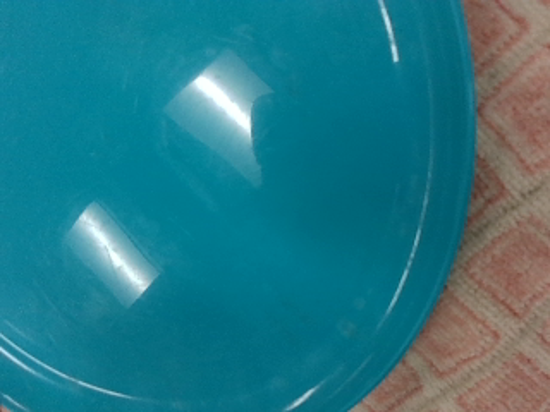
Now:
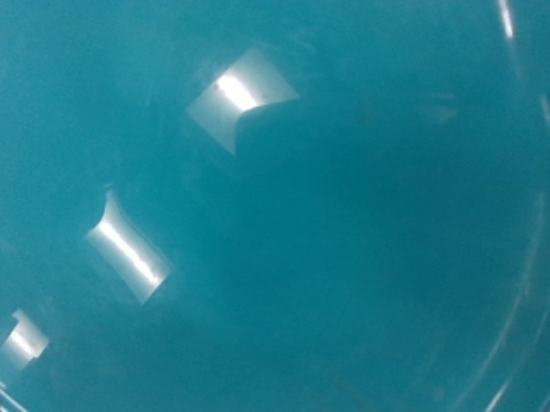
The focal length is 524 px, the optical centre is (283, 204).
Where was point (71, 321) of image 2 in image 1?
[65, 274]
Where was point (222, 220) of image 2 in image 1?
[188, 179]
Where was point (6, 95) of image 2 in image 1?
[5, 84]
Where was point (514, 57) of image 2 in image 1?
[397, 40]
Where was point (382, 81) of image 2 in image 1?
[304, 62]
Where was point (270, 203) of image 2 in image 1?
[225, 162]
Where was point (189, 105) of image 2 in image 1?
[157, 86]
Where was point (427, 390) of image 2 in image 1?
[351, 303]
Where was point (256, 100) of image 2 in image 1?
[210, 80]
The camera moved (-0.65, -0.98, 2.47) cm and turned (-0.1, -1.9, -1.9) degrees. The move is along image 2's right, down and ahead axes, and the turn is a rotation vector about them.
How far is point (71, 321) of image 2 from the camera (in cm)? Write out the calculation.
Match in image 1: (65, 274)
Lens distortion: small
Without the rotation = (65, 274) rotated by (0.1, 1.9, 1.9) degrees = (83, 265)
Parallax in y = 265 - 321 = -56 px
Pixels from centre = 265 - 204 = 61 px
Depth = (focal length · move down - pixels from centre · move ahead) / parallax = (524 · (-0.98) - 61 · 2.47) / (-56) = (-513.52 - 150.67) / (-56) = -664.19 / (-56) = 11.9 cm
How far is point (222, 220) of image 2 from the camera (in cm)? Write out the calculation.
Match in image 1: (188, 179)
Lens distortion: small
Without the rotation = (188, 179) rotated by (0.1, 1.9, 1.9) degrees = (207, 175)
Parallax in y = 175 - 220 = -45 px
Pixels from centre = 175 - 204 = -29 px
Depth = (focal length · move down - pixels from centre · move ahead) / parallax = (524 · (-0.98) - (-29) · 2.47) / (-45) = (-513.52 - (-71.63)) / (-45) = -441.89 / (-45) = 9.8 cm
